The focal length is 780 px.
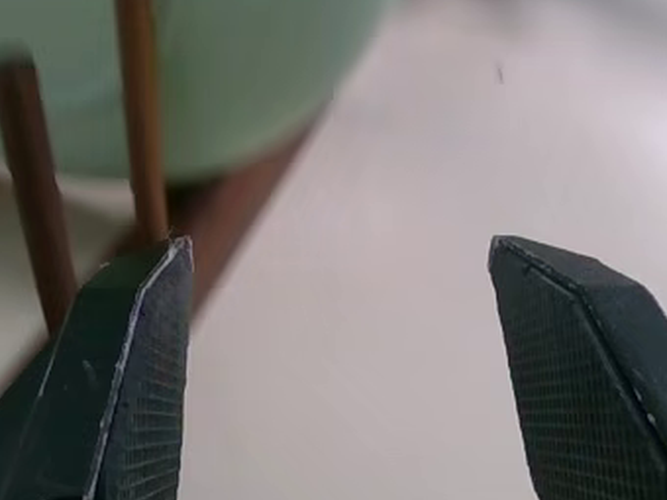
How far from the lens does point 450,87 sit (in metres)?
0.29

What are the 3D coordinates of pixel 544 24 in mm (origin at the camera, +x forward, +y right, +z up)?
(337, 91, 98)

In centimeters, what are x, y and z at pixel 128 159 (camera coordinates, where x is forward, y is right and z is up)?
(17.4, -4.7, 2.1)

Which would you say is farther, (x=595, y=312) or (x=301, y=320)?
(x=301, y=320)

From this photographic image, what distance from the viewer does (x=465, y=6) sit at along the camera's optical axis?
342mm

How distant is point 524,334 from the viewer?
0.316 feet

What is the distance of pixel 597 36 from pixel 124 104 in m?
0.24

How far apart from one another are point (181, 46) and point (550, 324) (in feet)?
0.34

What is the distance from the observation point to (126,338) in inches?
2.85

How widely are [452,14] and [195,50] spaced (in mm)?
202

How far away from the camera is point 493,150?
0.878 ft

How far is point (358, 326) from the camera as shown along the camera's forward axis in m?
0.21

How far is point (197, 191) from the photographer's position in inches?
8.40

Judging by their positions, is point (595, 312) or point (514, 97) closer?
point (595, 312)

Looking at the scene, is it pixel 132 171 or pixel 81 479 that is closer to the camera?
pixel 81 479

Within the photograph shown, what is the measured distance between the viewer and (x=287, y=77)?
169 millimetres

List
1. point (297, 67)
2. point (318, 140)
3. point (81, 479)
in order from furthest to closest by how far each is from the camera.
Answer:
point (318, 140) → point (297, 67) → point (81, 479)

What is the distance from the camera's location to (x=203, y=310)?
20.5cm

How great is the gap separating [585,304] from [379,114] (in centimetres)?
20.4

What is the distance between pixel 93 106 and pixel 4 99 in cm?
5.7

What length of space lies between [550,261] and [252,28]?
0.09 m

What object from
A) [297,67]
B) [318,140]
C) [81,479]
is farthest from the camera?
[318,140]

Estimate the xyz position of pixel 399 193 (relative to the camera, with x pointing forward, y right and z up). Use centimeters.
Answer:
(24.7, 2.0, 1.8)
